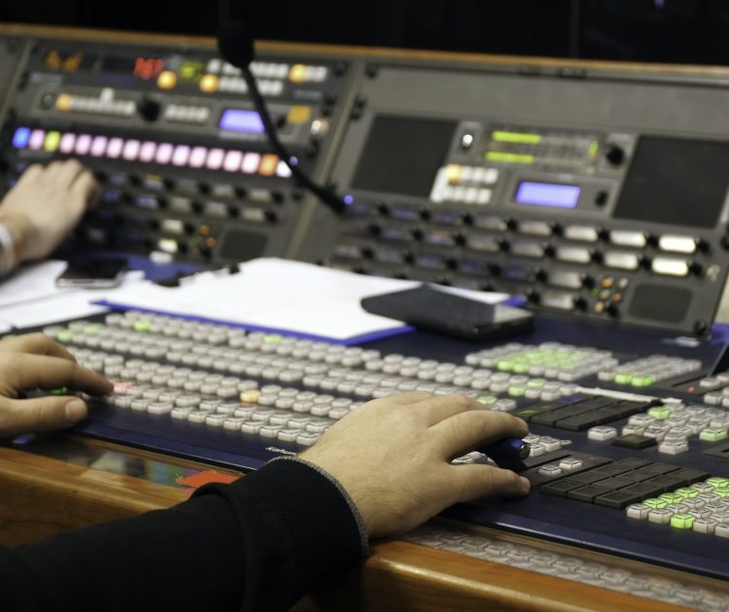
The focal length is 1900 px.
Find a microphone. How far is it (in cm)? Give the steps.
Location: (243, 58)
Edge pixels: (222, 21), (334, 212)
Size in pixels = √((334 - 222)² + (212 - 21)²) = 221 px
Physical size ≈ 20.8 cm
Depth = focal length · physical size / size in pixels = 1900 · 20.8 / 221 = 178.8 cm
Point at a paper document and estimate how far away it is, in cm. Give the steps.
Location: (278, 298)
Edge pixels: (106, 292), (505, 298)
Size in pixels = √((505 - 106)² + (298 - 292)²) = 399 px
Physical size ≈ 36.1 cm
Depth = focal length · physical size / size in pixels = 1900 · 36.1 / 399 = 171.9 cm
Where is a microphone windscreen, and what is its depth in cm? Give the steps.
Location: (235, 43)
Edge pixels: (227, 20), (243, 65)
Size in pixels = √((243 - 227)² + (65 - 20)²) = 48 px
Physical size ≈ 4.4 cm
Depth = focal length · physical size / size in pixels = 1900 · 4.4 / 48 = 174.2 cm
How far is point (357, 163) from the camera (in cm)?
188.2
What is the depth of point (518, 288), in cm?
174.3
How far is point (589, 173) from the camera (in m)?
1.748
